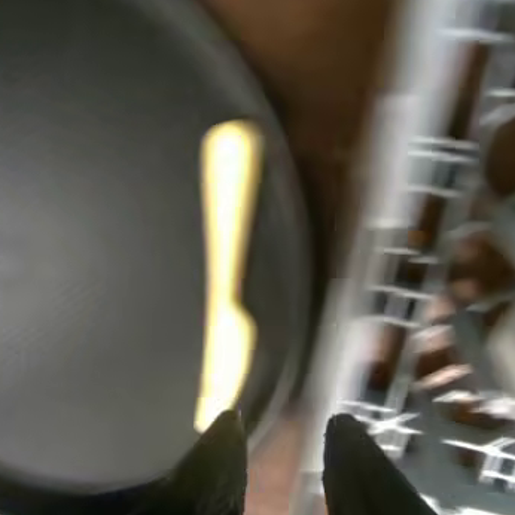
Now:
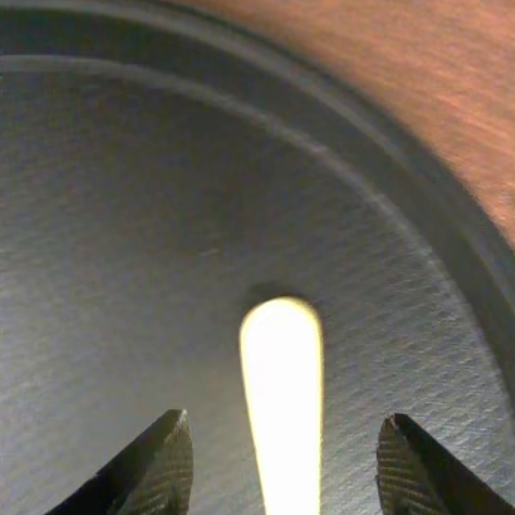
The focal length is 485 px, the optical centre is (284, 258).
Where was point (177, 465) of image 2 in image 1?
on the gripper
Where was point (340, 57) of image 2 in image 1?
out of view
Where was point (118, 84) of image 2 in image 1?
out of view
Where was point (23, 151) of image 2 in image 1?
out of view
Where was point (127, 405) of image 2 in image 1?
[9, 171]
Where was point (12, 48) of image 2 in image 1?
out of view
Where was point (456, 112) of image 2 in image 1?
out of view
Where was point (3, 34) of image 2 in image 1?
out of view
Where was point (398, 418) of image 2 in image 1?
on the gripper
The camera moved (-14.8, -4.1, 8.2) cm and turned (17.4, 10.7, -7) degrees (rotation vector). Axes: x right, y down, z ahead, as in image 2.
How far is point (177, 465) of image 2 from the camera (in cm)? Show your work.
In image 1: it moves with the camera, so can't triangulate
Estimated depth ≈ 8.7 cm
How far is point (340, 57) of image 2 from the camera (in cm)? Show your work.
In image 1: out of view, so can't triangulate
Estimated depth ≈ 16.8 cm
